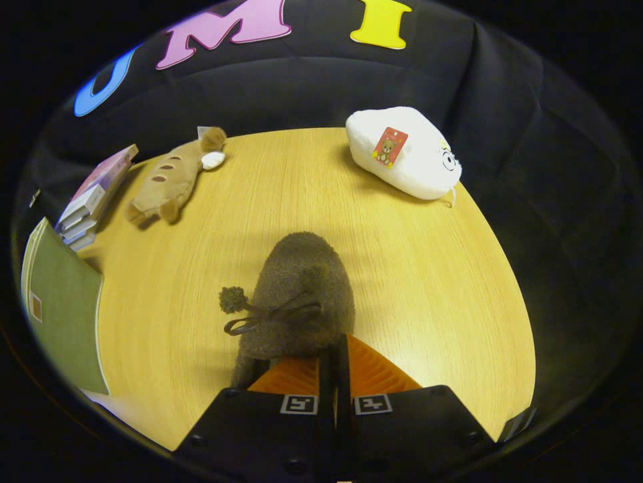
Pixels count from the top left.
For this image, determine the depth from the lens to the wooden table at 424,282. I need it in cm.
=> approx. 23.3 centimeters
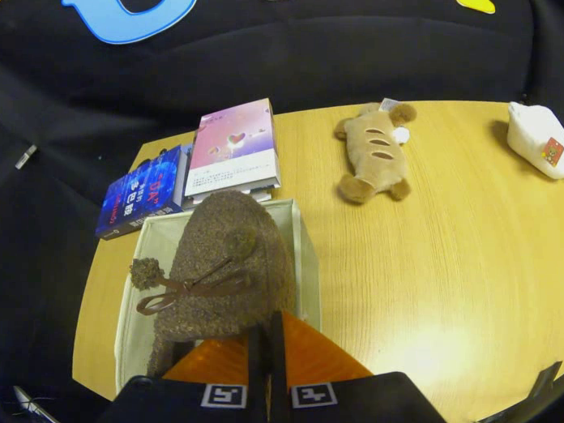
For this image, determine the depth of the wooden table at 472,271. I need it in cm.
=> approx. 32.2 centimeters
